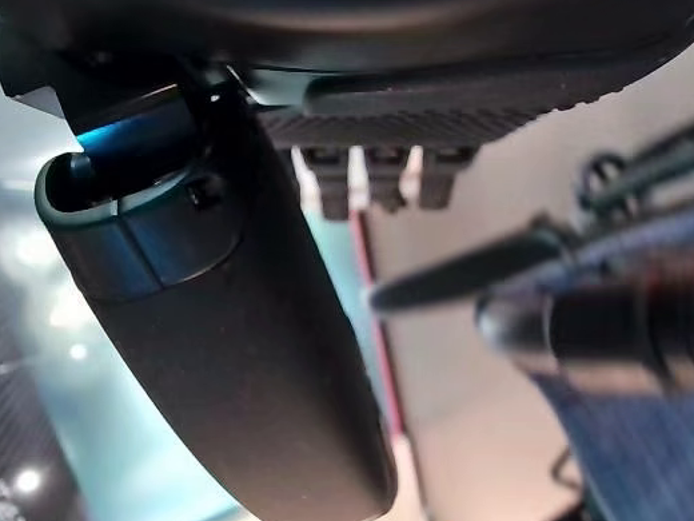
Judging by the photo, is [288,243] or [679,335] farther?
[679,335]

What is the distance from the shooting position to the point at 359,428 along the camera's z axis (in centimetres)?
6.9

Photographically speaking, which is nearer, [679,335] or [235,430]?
[235,430]

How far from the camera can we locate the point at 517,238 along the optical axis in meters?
0.363

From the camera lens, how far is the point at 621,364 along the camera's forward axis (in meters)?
0.107

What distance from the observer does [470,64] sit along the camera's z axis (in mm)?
56

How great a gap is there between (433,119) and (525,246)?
0.306 meters

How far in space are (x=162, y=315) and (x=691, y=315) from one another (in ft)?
0.376

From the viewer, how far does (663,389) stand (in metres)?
0.102

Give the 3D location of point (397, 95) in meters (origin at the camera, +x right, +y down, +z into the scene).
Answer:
(0.007, -0.025, 0.062)

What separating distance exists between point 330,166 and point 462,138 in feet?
0.243

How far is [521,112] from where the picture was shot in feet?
0.234

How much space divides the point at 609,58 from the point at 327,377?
0.060m

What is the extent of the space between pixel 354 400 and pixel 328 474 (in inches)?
0.61

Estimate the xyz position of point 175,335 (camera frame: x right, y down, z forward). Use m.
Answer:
(-0.025, 0.011, 0.056)

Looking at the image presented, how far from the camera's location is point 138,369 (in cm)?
5.8

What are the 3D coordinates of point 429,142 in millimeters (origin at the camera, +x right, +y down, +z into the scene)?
(18, -26, 92)

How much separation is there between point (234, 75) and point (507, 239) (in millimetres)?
356

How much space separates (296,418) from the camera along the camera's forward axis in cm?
6.4

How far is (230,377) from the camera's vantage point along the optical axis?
60 millimetres
